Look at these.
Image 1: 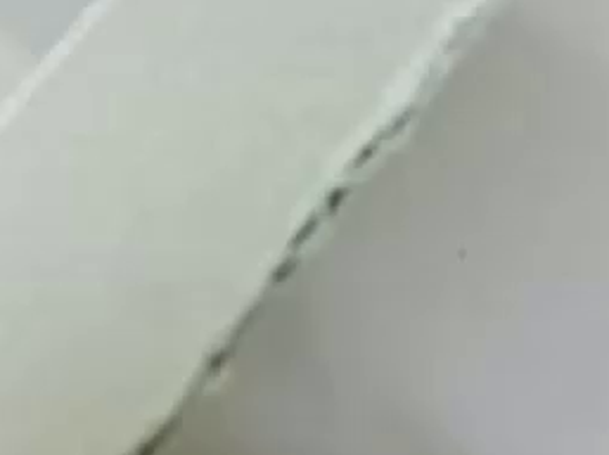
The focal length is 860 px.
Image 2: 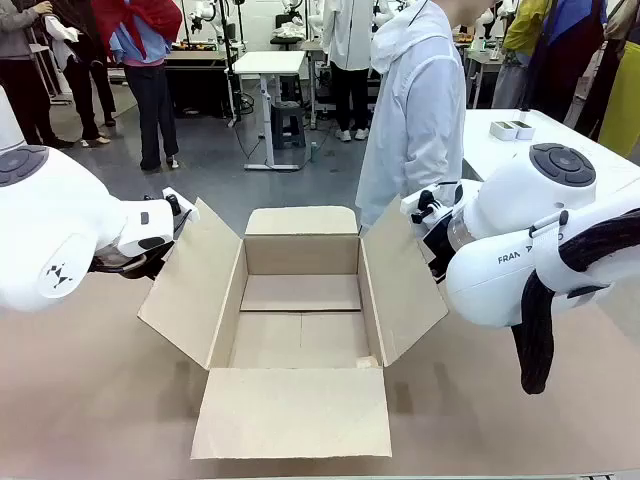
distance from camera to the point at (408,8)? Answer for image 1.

6.0 in.

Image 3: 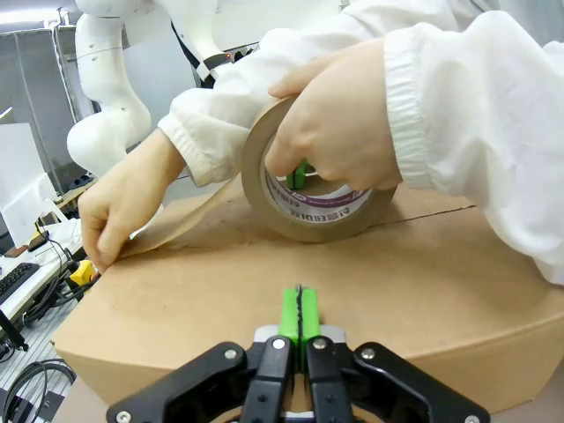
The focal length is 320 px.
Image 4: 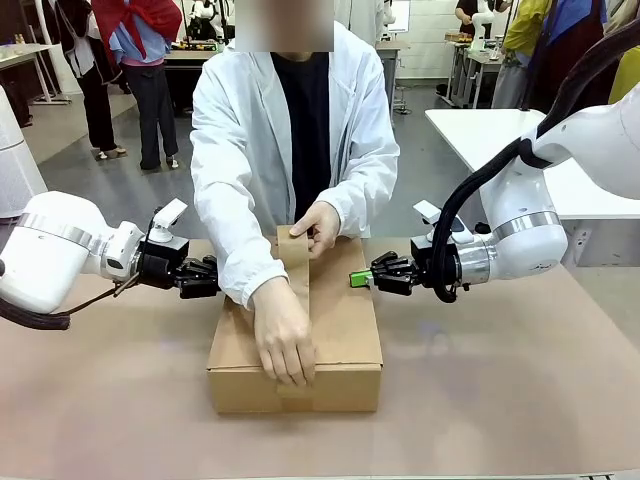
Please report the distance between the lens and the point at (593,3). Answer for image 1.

Approximately 11.6 in.

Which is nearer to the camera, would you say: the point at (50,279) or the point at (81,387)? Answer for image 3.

the point at (81,387)

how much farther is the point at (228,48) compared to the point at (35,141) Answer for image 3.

My estimate is 45.9 in.

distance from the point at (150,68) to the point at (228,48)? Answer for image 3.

roughly 40.9 in

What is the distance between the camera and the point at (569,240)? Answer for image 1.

It's roughly 10.8 in from the lens.

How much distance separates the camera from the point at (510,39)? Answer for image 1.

It's roughly 11.3 in from the lens.

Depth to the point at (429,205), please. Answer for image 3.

Estimated at 9.4 in.

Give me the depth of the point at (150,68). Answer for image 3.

Roughly 136.5 in from the viewpoint.

